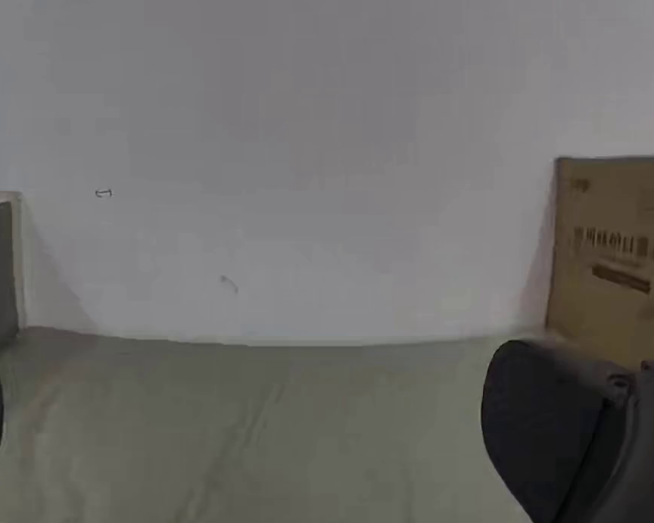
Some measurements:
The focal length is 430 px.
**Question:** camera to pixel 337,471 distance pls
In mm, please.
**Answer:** 636 millimetres

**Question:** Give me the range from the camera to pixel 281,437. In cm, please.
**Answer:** 72.0 centimetres

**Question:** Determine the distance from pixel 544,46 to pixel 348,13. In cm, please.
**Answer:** 60.3 centimetres

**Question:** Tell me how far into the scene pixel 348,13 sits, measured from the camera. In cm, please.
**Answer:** 97.5 centimetres

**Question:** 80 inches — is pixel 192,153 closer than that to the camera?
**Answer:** yes

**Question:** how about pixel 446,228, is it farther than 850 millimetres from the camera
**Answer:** yes

